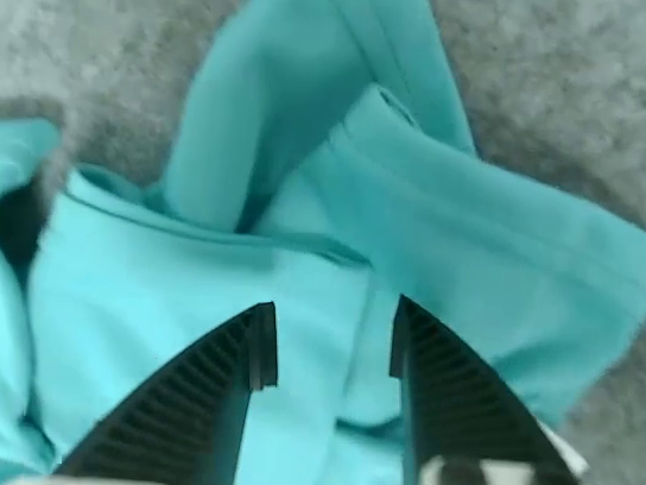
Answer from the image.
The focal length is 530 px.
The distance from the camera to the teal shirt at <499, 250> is 12.5cm.
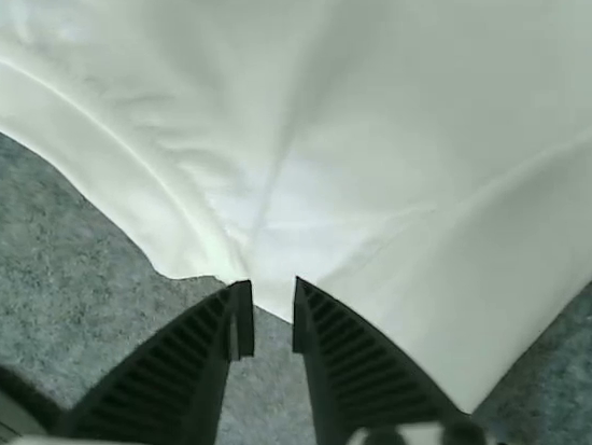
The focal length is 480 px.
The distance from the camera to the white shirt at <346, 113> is 16.7cm.
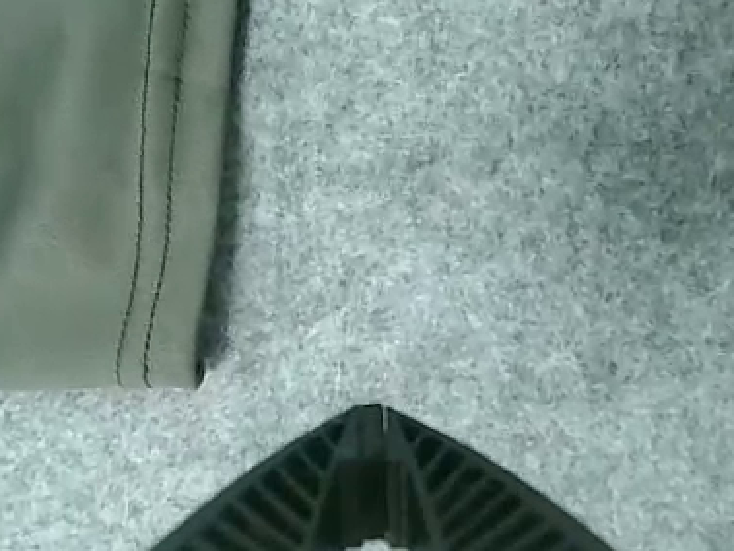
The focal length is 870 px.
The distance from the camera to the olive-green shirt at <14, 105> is 21.6cm.
